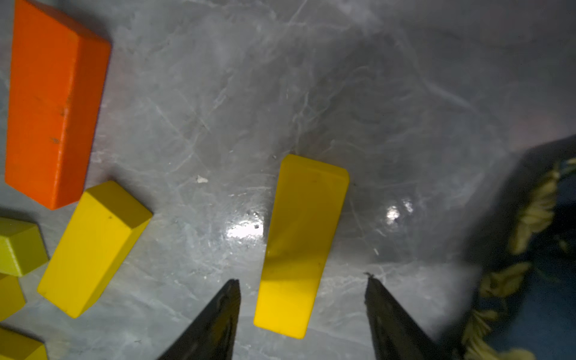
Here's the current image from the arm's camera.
the grey marble-patterned tabletop seen at (405,93) camera range (m)	0.085
depth of the spot at (155,209) (m)	0.117
depth of the glossy yellow rectangular block seen at (302,237) (m)	0.093
the spot at (194,312) camera distance (m)	0.136
deeper object, the spot at (153,170) vs the spot at (482,79)	spot at (153,170)
d(the grey marble-patterned tabletop seen at (405,93), the spot at (155,209)) (m)	0.140
